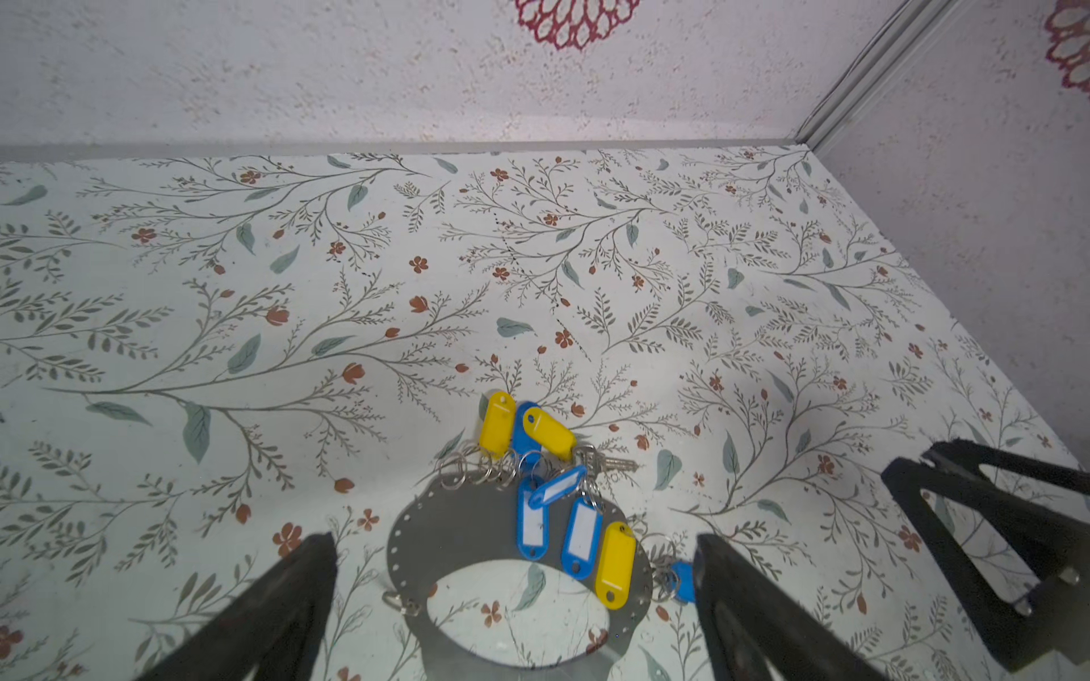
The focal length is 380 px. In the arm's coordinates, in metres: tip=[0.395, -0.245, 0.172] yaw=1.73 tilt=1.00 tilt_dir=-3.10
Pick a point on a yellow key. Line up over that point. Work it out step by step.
Yellow key: at (619, 540)
Going straight down, the gripper lands at: (460, 568)
Gap right in the picture ≈ 0.107 m
Gap up in the picture ≈ 0.014 m
Picture right, in the arm's axes = (cos(yaw), sin(yaw)) = (cos(1.73), sin(1.73)) = (-0.159, 0.987)
Picture up, in the arm's axes = (-sin(yaw), cos(yaw)) = (-0.987, -0.159)
Move = gap right · picture right + gap up · picture up = 0.107 · (-0.159, 0.987) + 0.014 · (-0.987, -0.159) = (-0.031, 0.103) m
Goal = tip + move = (0.395, -0.245) + (-0.031, 0.103) = (0.364, -0.142) m
Distance to move = √((-0.031)² + 0.103²) = 0.108 m
Already lined up (within 0.02 m)? 0.108 ≥ 0.02, so no
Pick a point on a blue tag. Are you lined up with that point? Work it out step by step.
Blue tag: at (585, 526)
Going straight down, the gripper lands at: (460, 568)
Gap right in the picture ≈ 0.084 m
Gap up in the picture ≈ 0.023 m
Picture right, in the arm's axes = (cos(yaw), sin(yaw)) = (cos(1.73), sin(1.73)) = (-0.159, 0.987)
Picture up, in the arm's axes = (-sin(yaw), cos(yaw)) = (-0.987, -0.159)
Move = gap right · picture right + gap up · picture up = 0.084 · (-0.159, 0.987) + 0.023 · (-0.987, -0.159) = (-0.036, 0.079) m
Goal = tip + move = (0.395, -0.245) + (-0.036, 0.079) = (0.359, -0.166) m
Distance to move = √((-0.036)² + 0.079²) = 0.087 m
Lined up (within 0.02 m)? 0.087 ≥ 0.02, so no
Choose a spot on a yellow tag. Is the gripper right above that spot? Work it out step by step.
Yellow tag: at (497, 429)
Going straight down, the gripper lands at: (460, 568)
Gap right in the picture ≈ 0.021 m
Gap up in the picture ≈ 0.083 m
Picture right, in the arm's axes = (cos(yaw), sin(yaw)) = (cos(1.73), sin(1.73)) = (-0.159, 0.987)
Picture up, in the arm's axes = (-sin(yaw), cos(yaw)) = (-0.987, -0.159)
Move = gap right · picture right + gap up · picture up = 0.021 · (-0.159, 0.987) + 0.083 · (-0.987, -0.159) = (-0.085, 0.008) m
Goal = tip + move = (0.395, -0.245) + (-0.085, 0.008) = (0.310, -0.237) m
Distance to move = √((-0.085)² + 0.008²) = 0.085 m
Lined up (within 0.02 m)? 0.085 ≥ 0.02, so no
